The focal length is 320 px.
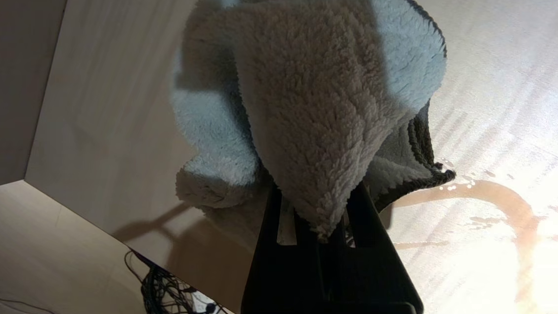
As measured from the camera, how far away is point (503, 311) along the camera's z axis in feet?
0.622

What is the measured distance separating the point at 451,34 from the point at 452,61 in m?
0.014

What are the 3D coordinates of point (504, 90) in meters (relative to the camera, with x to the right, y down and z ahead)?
(0.119, -0.035, 0.167)

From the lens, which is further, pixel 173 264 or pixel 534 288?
pixel 173 264

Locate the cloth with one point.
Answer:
(309, 103)

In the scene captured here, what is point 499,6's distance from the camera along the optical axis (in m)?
0.160

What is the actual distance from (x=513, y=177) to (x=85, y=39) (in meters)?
0.280

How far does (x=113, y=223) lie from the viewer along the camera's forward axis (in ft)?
0.812

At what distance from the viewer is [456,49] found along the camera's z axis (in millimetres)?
169

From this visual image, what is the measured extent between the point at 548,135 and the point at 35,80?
0.324 metres

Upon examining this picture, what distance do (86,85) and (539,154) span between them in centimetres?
28.5

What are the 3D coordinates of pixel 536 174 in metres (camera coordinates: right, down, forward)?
(0.141, 0.010, 0.171)

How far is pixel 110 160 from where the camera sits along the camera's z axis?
0.236 metres

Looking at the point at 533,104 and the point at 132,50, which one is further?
the point at 132,50

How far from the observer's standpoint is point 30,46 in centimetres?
21.3

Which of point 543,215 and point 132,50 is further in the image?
point 132,50

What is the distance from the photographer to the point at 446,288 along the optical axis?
0.638 feet

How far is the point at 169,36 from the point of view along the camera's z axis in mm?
206
